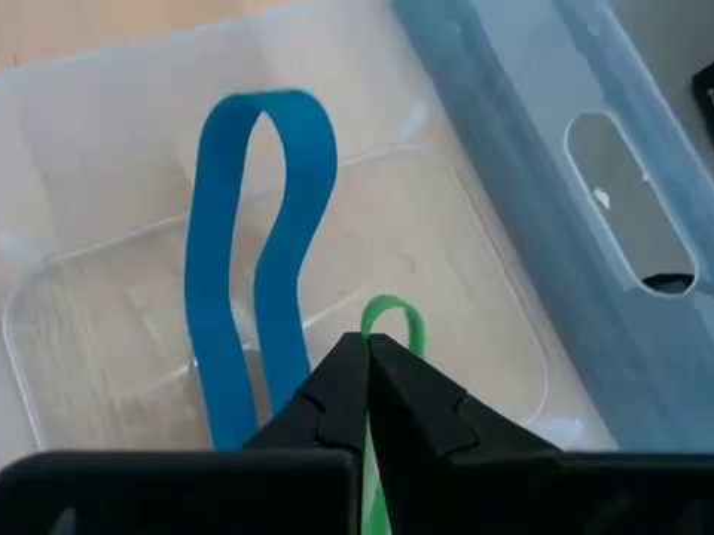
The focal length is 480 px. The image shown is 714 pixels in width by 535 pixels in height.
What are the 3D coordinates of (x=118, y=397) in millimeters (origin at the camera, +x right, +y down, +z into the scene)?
(-78, 42, 149)

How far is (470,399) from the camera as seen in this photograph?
0.073 meters

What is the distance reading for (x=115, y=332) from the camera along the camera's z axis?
0.153 meters

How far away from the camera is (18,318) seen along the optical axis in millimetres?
146

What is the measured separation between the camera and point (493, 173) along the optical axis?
193 millimetres

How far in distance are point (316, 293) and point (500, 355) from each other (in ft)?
0.246

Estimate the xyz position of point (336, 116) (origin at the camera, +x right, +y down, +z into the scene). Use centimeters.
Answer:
(-0.9, -6.1, 19.4)

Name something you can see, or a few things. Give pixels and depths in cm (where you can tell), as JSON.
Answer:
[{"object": "bin floor", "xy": [106, 342], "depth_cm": 15.2}, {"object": "blue band", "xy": [210, 268]}, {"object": "green band", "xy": [391, 315]}]

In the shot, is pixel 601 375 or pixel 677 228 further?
pixel 601 375

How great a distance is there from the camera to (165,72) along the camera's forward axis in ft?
0.591

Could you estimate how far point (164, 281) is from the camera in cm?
16.1

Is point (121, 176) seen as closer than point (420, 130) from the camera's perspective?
Yes

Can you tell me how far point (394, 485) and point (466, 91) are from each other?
0.513 ft

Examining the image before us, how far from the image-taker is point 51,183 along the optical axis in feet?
0.522

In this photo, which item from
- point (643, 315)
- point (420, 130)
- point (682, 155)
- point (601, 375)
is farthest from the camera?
point (420, 130)

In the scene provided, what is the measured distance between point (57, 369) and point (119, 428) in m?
0.028

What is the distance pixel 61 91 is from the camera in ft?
0.549

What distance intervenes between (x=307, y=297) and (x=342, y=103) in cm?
8.2
